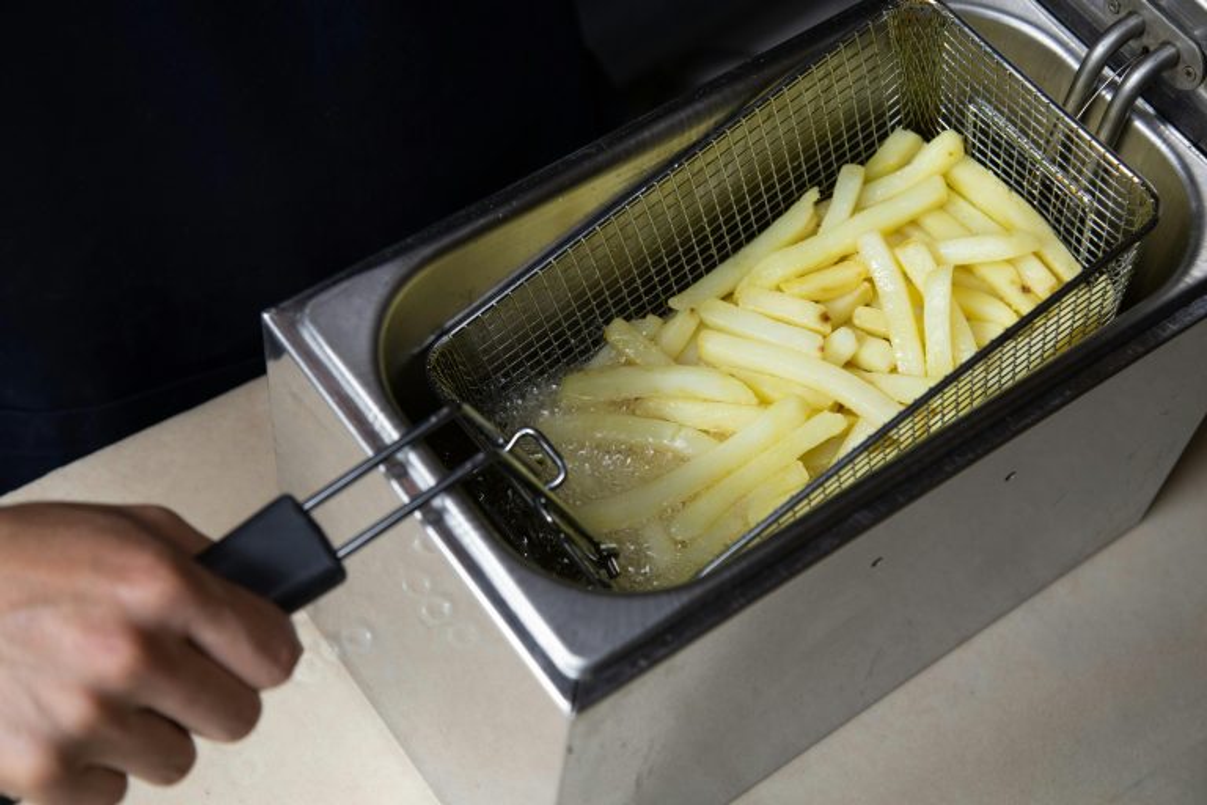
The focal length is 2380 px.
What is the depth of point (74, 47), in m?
0.940
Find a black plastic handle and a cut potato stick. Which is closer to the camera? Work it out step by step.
Black plastic handle: pixel (278, 555), depth ≈ 75.4 cm
Cut potato stick: pixel (693, 472), depth ≈ 89.7 cm
Comparison: 75.4 < 89.7
Closer to the camera: black plastic handle
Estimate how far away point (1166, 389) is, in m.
0.932
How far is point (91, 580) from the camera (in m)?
0.730
